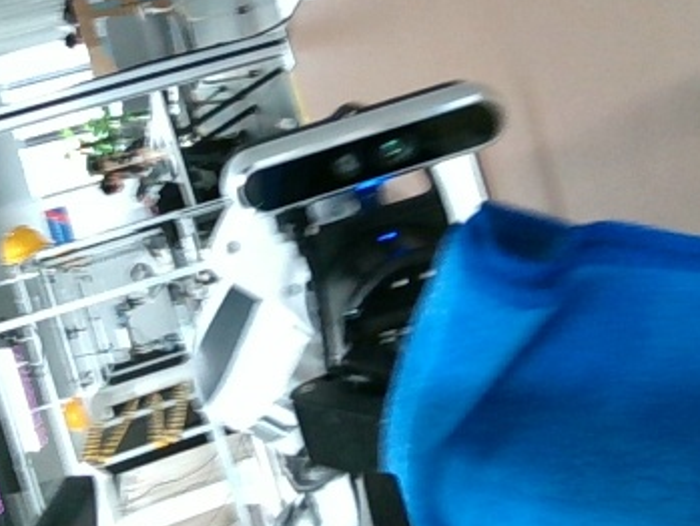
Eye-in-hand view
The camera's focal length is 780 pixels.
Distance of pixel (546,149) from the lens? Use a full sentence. Along the camera's viewing axis, pixel (546,149) is 708 millimeters out.
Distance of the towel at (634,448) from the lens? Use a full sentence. Along the camera's viewing axis, the towel at (634,448) is 199 millimeters out.
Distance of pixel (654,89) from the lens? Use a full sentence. Along the camera's viewing axis, pixel (654,89) is 555 millimeters out.
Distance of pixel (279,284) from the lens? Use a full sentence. Along the camera's viewing axis, pixel (279,284) is 313 millimeters out.
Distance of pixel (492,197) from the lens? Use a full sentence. Along the camera's viewing axis, pixel (492,197) is 829 millimeters out.
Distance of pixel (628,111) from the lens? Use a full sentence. Along the camera's viewing axis, pixel (628,111) is 587 millimeters out.
